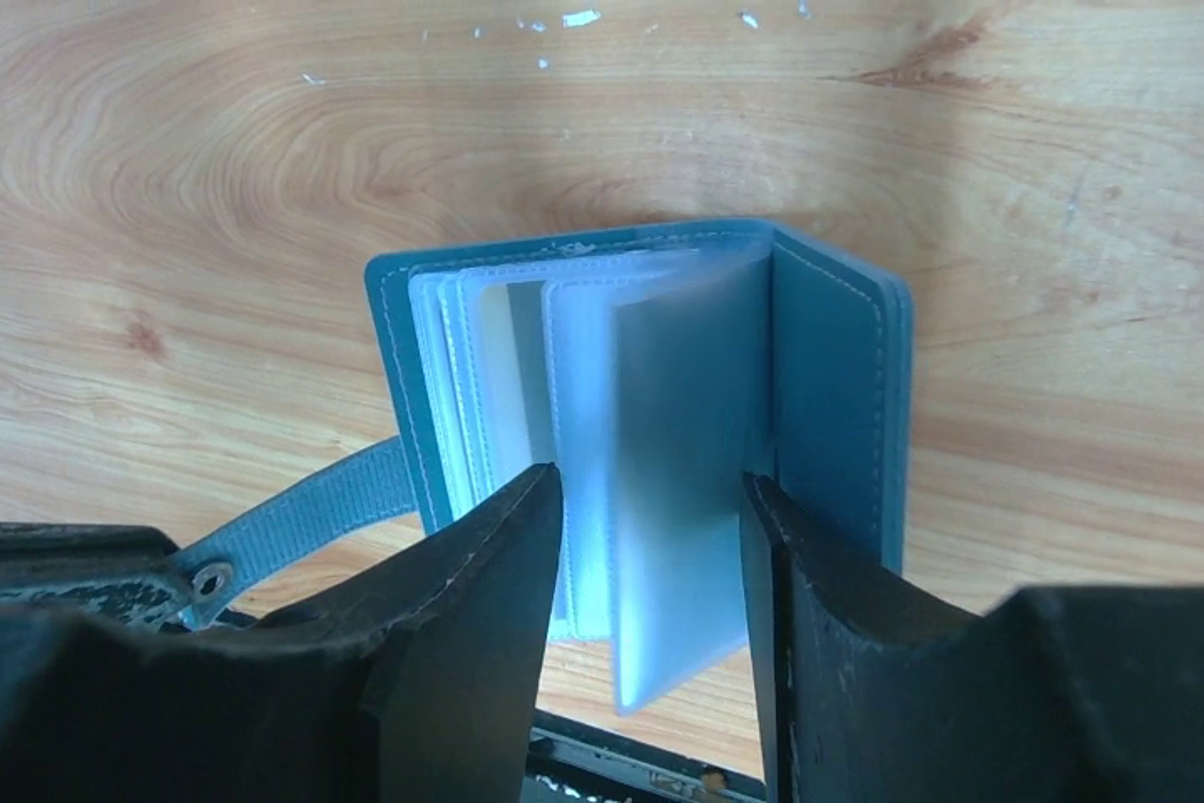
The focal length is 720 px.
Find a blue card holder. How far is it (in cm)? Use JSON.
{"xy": [676, 355], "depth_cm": 13.5}
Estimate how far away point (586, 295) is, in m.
0.133
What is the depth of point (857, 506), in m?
0.116
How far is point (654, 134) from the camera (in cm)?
15.9
